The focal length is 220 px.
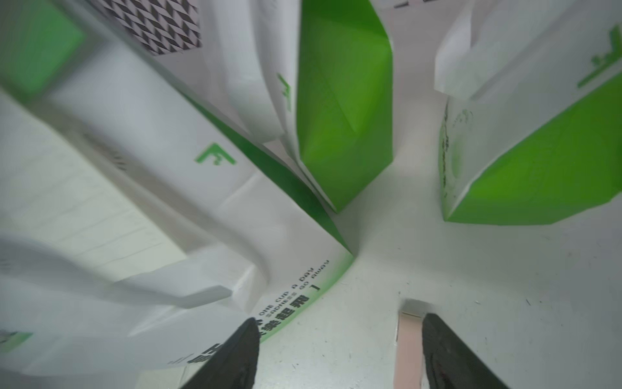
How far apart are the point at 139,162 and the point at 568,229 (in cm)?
33.3

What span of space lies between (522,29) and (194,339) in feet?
0.844

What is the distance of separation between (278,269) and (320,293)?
0.089 metres

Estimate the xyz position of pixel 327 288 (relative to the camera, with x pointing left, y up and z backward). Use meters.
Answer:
(-0.002, -0.091, -0.244)

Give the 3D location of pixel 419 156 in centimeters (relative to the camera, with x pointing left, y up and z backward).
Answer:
(-11.9, 5.5, -27.5)

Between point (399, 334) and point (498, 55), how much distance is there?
22.0 cm

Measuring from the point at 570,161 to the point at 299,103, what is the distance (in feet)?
0.484

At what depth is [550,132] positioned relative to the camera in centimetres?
9.6

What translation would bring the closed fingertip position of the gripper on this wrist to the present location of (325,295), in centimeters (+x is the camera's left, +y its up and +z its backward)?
(0.5, -5.0, -15.7)

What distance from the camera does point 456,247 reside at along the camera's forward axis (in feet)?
0.754

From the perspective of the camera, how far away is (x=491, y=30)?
10.6cm

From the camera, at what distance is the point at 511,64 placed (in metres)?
0.098

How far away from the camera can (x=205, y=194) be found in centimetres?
10.8

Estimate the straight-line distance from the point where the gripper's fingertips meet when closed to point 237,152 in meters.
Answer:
0.089

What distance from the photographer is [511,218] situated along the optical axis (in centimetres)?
19.2

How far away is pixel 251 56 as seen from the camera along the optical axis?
9.7cm

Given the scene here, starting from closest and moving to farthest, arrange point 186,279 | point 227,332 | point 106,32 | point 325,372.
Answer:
point 106,32
point 186,279
point 227,332
point 325,372

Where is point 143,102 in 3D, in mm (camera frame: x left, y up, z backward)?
(67, 34, -79)

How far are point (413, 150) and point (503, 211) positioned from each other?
13.1 cm

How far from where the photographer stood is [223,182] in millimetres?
111

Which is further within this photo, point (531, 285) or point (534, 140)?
point (531, 285)

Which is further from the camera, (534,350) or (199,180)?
(534,350)

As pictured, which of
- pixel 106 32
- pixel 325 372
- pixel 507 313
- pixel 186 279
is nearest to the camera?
pixel 106 32

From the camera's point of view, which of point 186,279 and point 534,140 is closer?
point 534,140

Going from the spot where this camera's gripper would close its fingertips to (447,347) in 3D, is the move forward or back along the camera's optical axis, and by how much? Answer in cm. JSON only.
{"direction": "back", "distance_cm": 2.2}

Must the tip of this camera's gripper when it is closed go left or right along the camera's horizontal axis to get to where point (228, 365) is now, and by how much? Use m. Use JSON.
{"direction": "left", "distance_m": 0.036}

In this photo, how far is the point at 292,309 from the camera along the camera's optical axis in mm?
223
